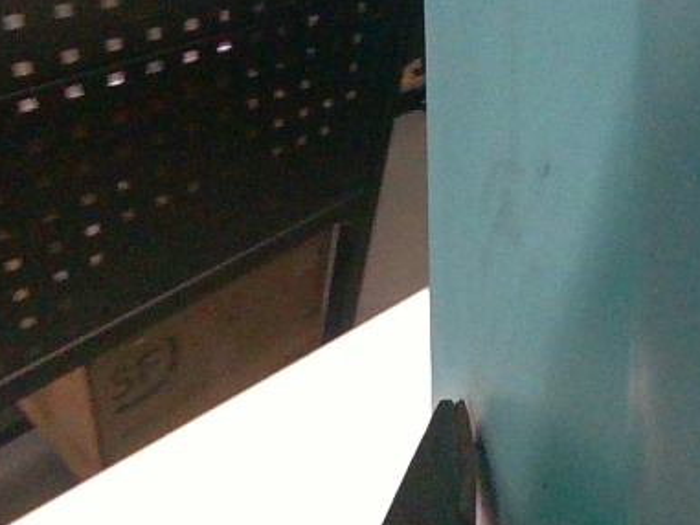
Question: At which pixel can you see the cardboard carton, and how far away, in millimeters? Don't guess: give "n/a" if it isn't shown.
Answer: (x=190, y=360), 1071 mm

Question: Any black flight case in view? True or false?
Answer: false

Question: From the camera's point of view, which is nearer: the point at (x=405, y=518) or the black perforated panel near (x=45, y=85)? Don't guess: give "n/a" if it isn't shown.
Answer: the point at (x=405, y=518)

